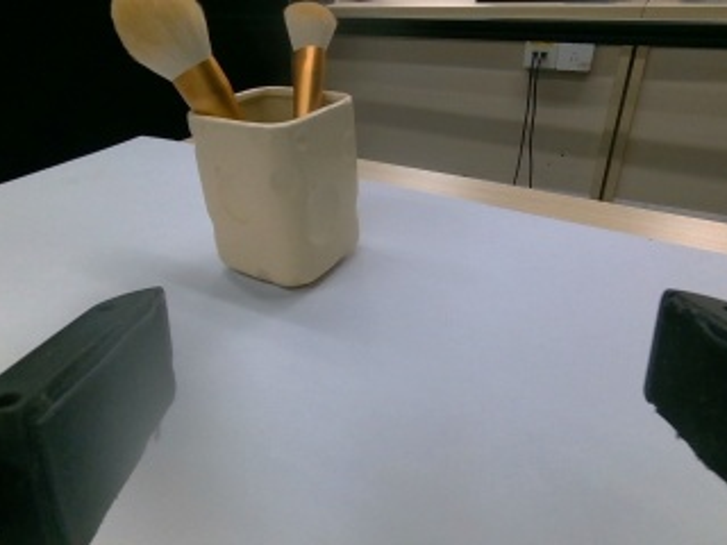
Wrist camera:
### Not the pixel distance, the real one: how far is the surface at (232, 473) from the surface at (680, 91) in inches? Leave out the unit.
55.8

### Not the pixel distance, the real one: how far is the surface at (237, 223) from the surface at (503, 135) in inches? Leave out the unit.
52.2

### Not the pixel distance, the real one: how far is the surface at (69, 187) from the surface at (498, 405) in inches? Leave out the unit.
18.7

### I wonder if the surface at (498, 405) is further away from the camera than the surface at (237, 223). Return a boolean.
False

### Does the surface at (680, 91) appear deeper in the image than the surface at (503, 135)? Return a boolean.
False

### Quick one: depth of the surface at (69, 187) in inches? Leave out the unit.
19.7

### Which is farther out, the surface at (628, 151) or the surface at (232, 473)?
surface at (628, 151)

